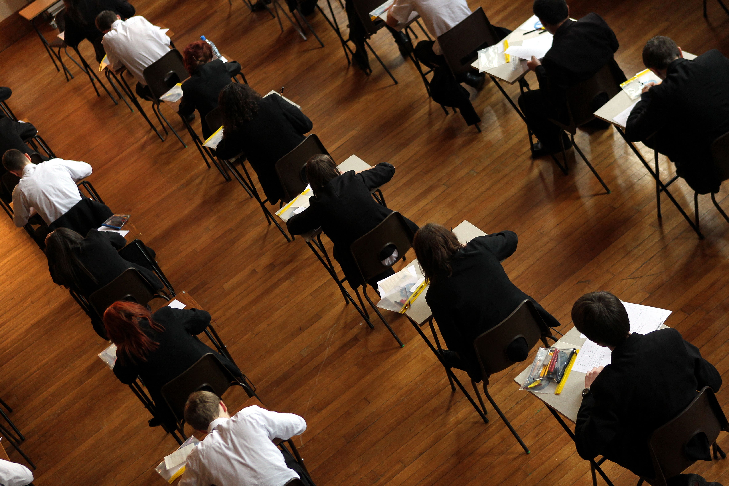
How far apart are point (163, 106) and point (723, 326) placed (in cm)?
858

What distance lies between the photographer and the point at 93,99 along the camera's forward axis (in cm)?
1477

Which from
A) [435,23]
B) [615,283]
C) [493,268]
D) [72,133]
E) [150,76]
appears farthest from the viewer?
[72,133]

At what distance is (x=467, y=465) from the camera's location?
22.4 feet

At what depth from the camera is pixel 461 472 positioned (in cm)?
680

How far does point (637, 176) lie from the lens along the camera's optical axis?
342 inches

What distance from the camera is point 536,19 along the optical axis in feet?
29.3

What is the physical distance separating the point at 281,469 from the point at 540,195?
4.10 m

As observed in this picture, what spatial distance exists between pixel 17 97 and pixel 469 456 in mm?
10666

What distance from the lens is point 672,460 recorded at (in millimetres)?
4805

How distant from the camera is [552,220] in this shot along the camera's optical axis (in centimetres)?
866

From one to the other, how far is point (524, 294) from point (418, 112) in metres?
5.40

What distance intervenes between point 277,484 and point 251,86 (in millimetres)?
8108

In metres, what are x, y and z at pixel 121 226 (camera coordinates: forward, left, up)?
(9.23, 1.82, 0.12)

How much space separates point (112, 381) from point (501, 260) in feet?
14.2

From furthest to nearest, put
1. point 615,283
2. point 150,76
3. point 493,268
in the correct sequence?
1. point 150,76
2. point 615,283
3. point 493,268

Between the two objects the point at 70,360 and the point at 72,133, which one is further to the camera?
the point at 72,133

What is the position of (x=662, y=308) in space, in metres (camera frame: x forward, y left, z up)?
(7.33, -1.78, -0.39)

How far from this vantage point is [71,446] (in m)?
8.88

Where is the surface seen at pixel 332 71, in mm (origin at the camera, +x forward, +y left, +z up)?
(12773, 330, 1778)

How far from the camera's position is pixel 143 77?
1210 cm

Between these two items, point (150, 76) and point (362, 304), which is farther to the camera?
point (150, 76)
